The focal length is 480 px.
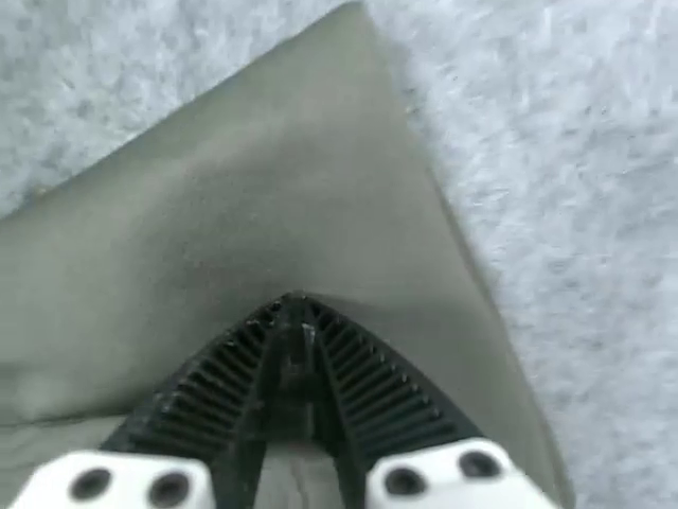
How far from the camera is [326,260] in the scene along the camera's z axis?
0.425ft

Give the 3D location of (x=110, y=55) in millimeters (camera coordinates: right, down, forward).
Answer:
(-54, -47, 117)

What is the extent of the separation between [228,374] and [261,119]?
5.9 cm

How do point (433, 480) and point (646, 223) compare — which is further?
point (646, 223)

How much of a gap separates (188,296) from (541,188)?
4.02 inches

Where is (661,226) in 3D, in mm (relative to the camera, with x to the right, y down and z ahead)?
(94, -6, 138)

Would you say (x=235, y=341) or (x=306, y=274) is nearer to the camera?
(x=235, y=341)

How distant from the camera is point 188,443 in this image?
0.275 ft

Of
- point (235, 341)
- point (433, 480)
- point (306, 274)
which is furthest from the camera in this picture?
point (306, 274)

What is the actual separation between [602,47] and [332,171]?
0.073 meters

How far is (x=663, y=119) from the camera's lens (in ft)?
0.413

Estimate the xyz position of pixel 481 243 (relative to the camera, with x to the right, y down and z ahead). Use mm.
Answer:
(43, -1, 139)

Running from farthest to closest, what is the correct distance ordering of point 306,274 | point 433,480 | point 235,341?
1. point 306,274
2. point 235,341
3. point 433,480

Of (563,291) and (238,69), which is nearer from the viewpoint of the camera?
(238,69)

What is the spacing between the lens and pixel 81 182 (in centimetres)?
12.5

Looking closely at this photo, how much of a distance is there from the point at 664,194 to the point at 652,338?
4.9 centimetres

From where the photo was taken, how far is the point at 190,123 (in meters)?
0.118

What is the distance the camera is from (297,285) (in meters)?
0.133

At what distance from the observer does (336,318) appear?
0.391 feet

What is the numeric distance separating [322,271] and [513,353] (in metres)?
0.068

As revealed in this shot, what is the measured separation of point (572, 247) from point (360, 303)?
64mm

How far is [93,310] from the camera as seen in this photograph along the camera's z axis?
0.135m

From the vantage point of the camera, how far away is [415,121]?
12.4cm
